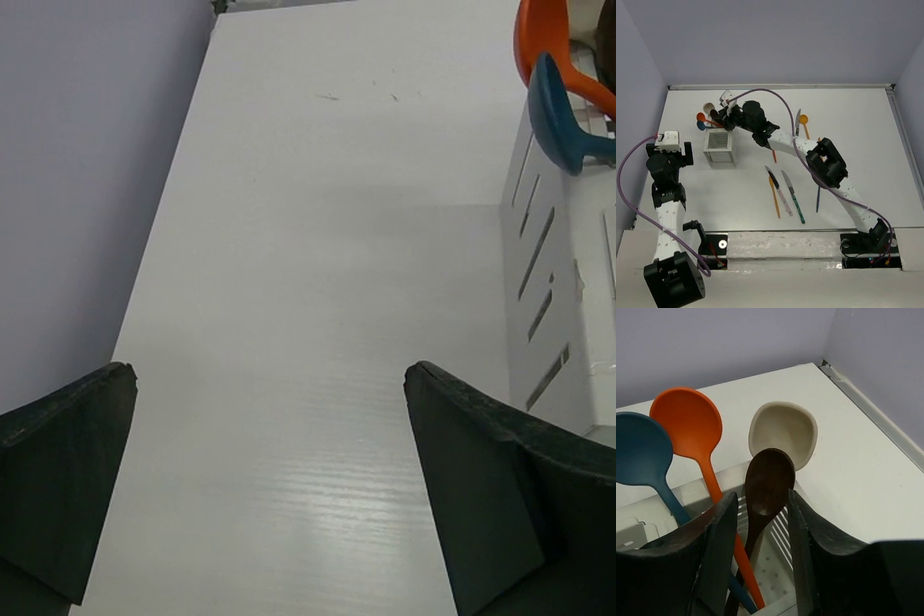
Identify whichever of the spot at (263, 204) and the caddy at pixel (554, 295) lies farther from the camera.
spot at (263, 204)
Which one is more in the foreground, the spot at (69, 260) or the spot at (139, 190)?
spot at (69, 260)
Which of the spot at (214, 77) and the spot at (75, 328) is at the front, depth-wise?
spot at (75, 328)
